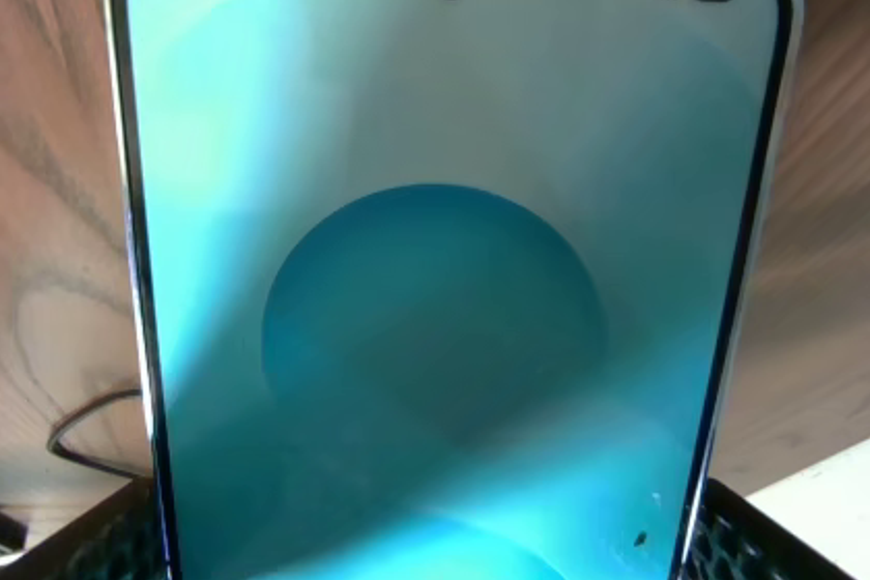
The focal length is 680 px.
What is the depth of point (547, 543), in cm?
8.8
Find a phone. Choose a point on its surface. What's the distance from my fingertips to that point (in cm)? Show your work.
Where the fingertips would meet: pixel (409, 521), depth ≈ 9.5 cm
Phone: pixel (448, 108), depth ≈ 7.1 cm
Forward = object depth − fingertip depth = 7.1 − 9.5 = -2.4 cm
Right of the fingertips ≈ 0.4 cm
Down from the fingertips ≈ -5.2 cm
Total distance = √(forward² + right² + down²) = √((-2.4)² + 0.4² + (-5.2)²) = 5.7 cm
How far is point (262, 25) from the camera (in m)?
0.070
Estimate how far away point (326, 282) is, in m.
0.078
